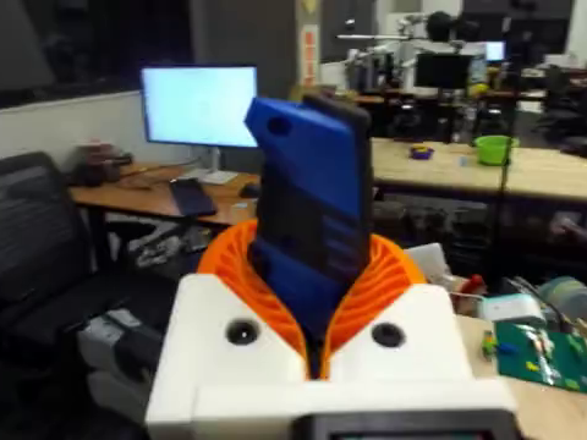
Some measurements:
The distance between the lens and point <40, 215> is 177.8 cm.
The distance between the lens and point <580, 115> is 541.1 cm.
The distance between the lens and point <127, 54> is 279.7 cm.
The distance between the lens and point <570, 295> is 103.4 cm.
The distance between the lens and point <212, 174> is 218.8 cm.
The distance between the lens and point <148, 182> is 207.9 cm.
